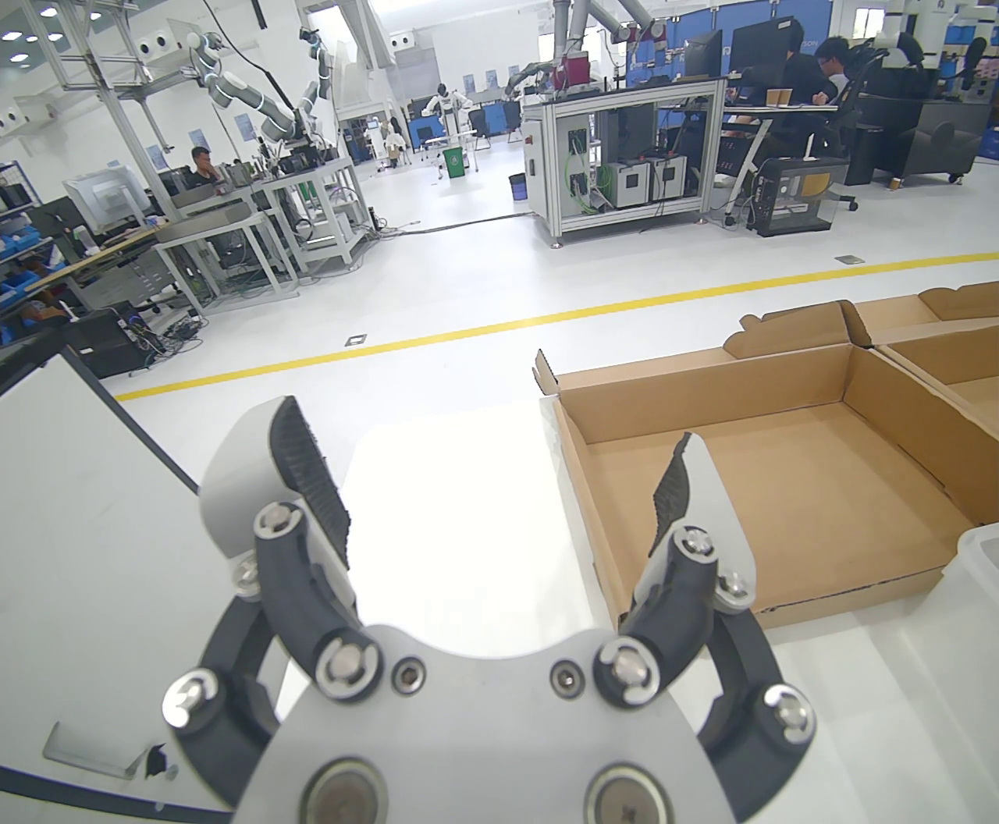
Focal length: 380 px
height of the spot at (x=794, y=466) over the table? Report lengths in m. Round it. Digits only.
0.02

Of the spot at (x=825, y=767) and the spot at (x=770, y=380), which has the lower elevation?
spot at (x=825, y=767)

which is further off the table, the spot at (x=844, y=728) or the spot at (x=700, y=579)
spot at (x=700, y=579)

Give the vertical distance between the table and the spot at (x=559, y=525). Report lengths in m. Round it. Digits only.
0.00

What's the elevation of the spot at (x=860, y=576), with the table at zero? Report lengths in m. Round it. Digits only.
0.02

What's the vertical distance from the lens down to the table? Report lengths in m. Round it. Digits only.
0.32

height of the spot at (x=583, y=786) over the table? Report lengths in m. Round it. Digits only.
0.24

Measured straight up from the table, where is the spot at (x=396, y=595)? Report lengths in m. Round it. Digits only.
0.00

